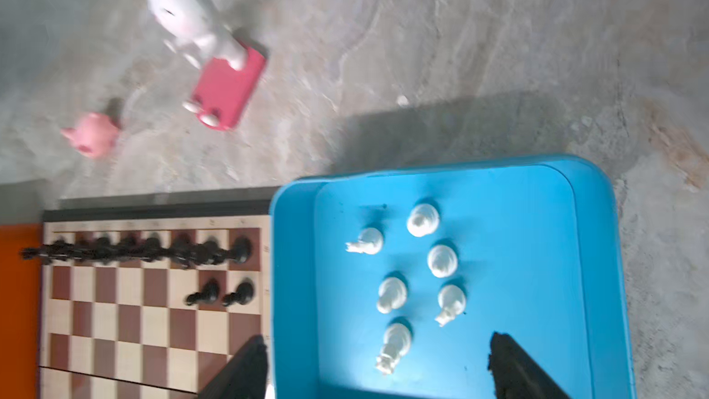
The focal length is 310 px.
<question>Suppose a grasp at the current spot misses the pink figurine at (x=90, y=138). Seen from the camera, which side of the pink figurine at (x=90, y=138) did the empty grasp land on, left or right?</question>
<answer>right</answer>
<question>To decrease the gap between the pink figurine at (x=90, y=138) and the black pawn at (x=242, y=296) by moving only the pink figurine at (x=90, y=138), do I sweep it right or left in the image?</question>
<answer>right</answer>
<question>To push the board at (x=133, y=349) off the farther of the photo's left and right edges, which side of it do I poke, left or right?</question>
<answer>left</answer>
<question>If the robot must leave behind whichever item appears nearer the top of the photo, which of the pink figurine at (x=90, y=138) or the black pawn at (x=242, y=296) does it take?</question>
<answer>the black pawn</answer>
